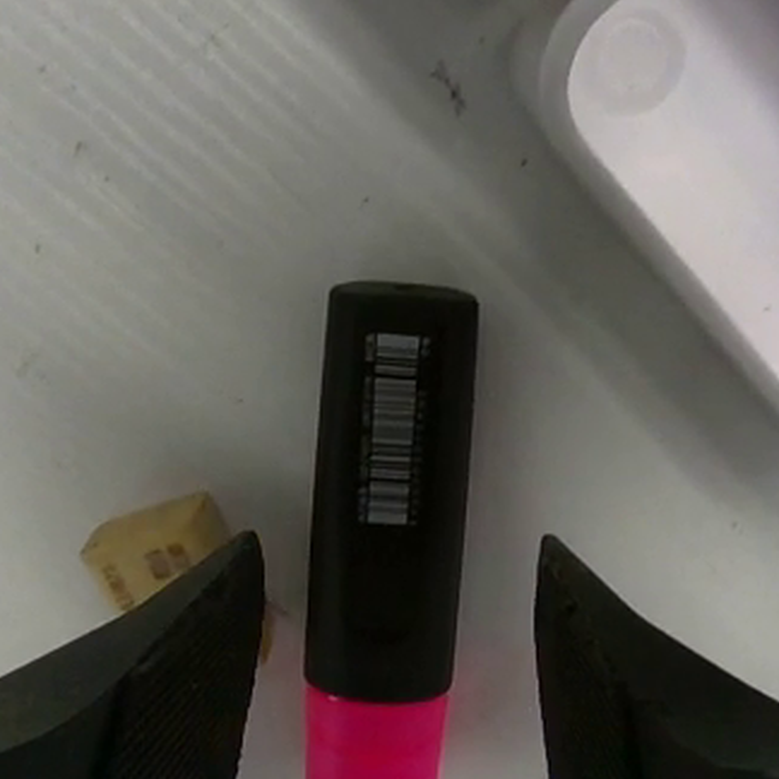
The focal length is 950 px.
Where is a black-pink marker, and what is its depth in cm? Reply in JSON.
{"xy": [400, 352], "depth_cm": 14.7}
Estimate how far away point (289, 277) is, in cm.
15.5
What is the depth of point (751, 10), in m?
0.135
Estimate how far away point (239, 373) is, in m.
0.162
